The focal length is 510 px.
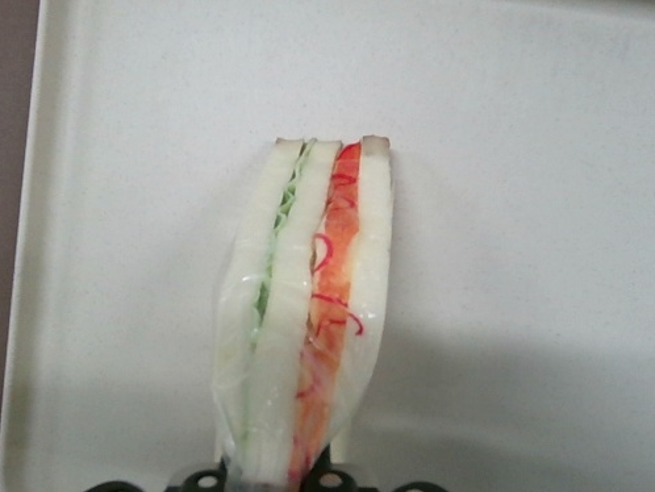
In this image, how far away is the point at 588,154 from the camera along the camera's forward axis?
0.670 feet

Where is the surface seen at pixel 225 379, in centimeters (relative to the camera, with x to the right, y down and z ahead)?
(-2.6, 3.4, 12.8)

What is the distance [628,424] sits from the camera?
0.20 metres

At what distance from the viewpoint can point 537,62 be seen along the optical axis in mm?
205

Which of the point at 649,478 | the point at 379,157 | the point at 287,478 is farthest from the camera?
the point at 649,478

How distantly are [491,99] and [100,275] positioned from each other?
0.18m

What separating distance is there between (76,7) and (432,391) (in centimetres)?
21.7

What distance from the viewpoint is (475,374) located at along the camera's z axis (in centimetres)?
20.9

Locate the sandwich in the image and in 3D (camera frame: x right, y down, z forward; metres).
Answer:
[307,309], at (-0.005, 0.017, 0.134)

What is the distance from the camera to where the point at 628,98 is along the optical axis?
0.20 metres

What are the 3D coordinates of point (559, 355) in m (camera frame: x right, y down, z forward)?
(0.095, 0.045, 0.206)

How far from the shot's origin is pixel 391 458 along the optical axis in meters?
0.21

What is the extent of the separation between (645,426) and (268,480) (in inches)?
6.71

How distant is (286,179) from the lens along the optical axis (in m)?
0.17

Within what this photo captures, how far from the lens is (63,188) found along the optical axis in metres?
0.22

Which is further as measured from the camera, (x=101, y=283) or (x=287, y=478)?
(x=101, y=283)

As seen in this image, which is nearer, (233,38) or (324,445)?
(324,445)

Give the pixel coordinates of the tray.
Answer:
[557, 153]

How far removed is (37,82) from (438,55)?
0.17 metres
